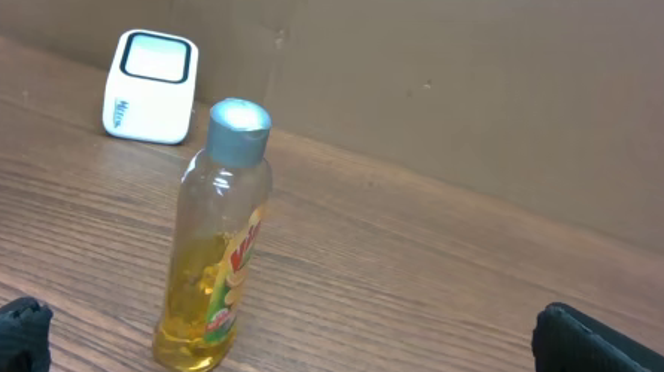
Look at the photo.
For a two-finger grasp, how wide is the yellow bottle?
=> Approximately 1.6 inches.
